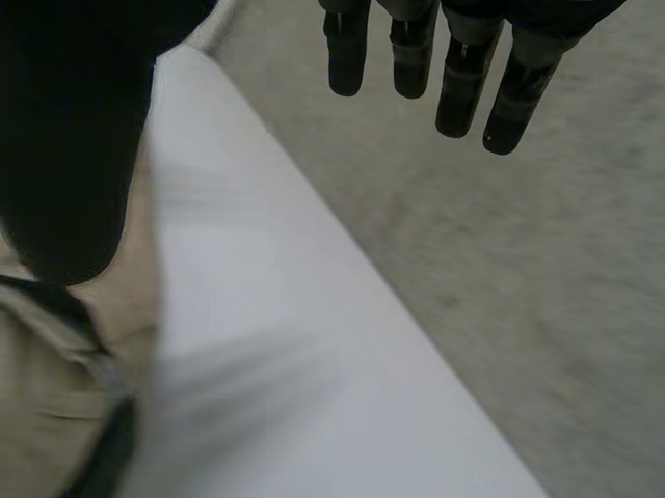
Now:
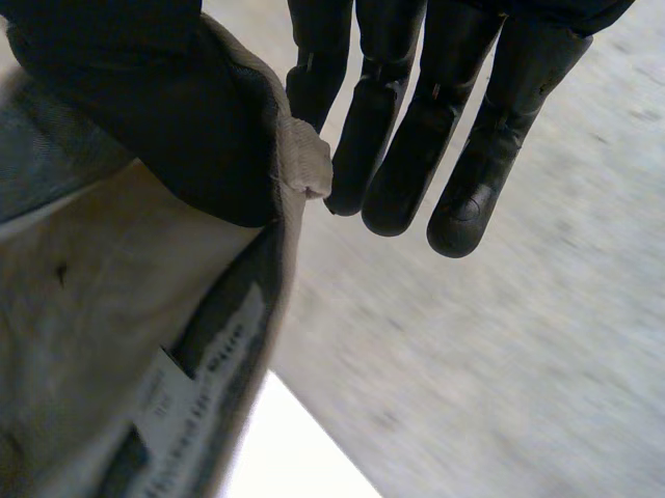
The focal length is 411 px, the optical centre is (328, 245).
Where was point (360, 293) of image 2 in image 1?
[438, 201]
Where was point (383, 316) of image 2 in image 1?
[456, 221]
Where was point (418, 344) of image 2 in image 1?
[482, 246]
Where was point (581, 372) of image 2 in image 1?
[622, 279]
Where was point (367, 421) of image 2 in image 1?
[435, 301]
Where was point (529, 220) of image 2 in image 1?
[599, 142]
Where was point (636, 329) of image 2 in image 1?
out of view
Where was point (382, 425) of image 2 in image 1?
[447, 305]
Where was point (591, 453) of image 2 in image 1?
[617, 343]
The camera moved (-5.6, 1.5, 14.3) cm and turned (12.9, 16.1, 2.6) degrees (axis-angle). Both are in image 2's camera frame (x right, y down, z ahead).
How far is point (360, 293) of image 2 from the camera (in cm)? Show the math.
In image 1: (438, 201)
Lens distortion: small
Corrected for the turn = (438, 201) rotated by (-12.9, -16.1, -2.6) degrees = (320, 292)
Disparity in x = 320 - 360 = -40 px
Pixels from centre = 320 - 328 = -8 px
Depth = (focal length * move right - pixels from centre * move ahead) / disparity = (411 * (-5.6) - (-8) * 14.3) / (-40) = (-2301.6 - (-114.4)) / (-40) = -2187.2 / (-40) = 54.7 cm
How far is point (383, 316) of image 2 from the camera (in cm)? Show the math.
In image 1: (456, 221)
Lens distortion: small
Corrected for the turn = (456, 221) rotated by (-12.9, -16.1, -2.6) degrees = (338, 311)
Disparity in x = 338 - 383 = -45 px
Pixels from centre = 338 - 328 = 10 px
Depth = (focal length * move right - pixels from centre * move ahead) / disparity = (411 * (-5.6) - 10 * 14.3) / (-45) = (-2301.6 - 143) / (-45) = -2444.6 / (-45) = 54.3 cm
